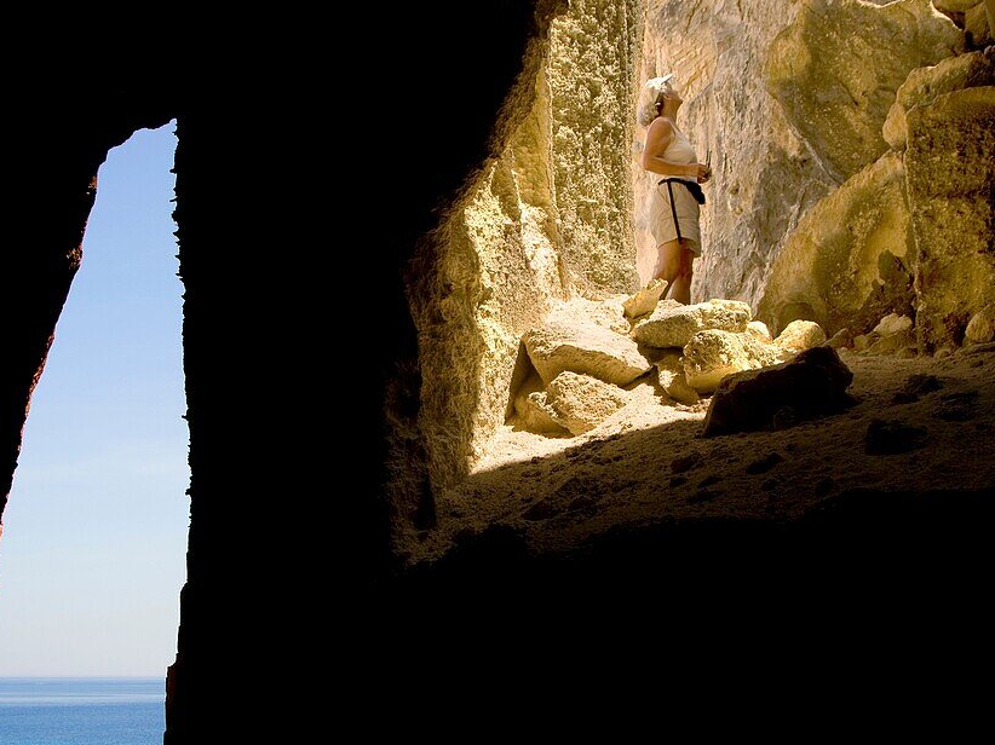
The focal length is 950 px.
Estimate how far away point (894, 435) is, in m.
3.01
